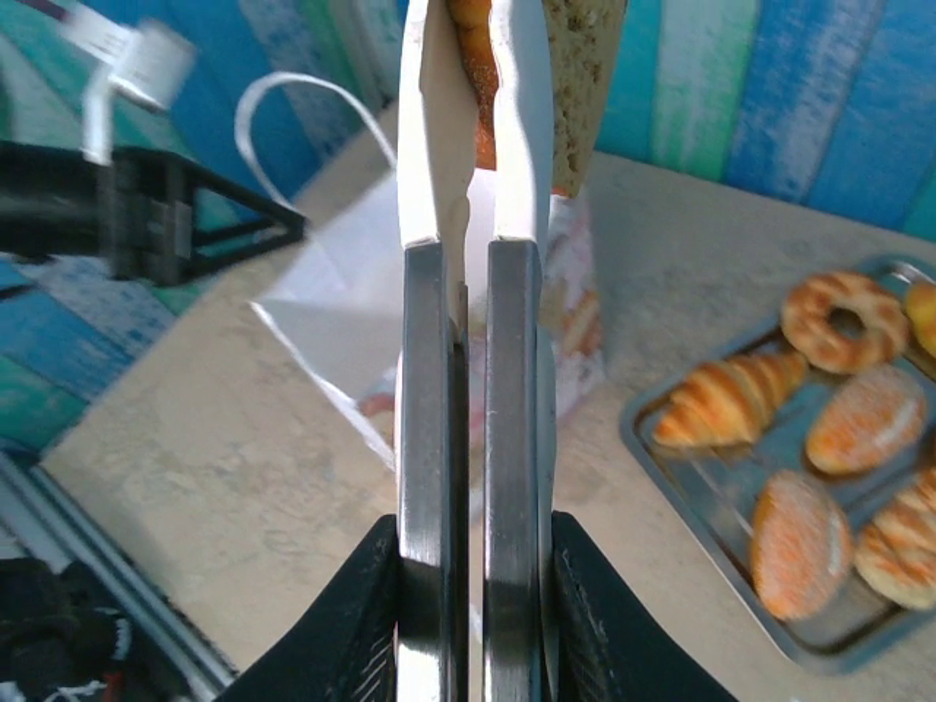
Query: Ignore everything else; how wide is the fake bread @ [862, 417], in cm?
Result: 6.7 centimetres
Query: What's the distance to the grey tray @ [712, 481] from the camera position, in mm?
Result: 501 millimetres
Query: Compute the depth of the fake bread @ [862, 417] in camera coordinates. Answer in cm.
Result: 45.2 centimetres
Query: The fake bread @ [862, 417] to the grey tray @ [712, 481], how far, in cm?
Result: 12.7 centimetres
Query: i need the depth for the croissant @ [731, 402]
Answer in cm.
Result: 48.6 centimetres
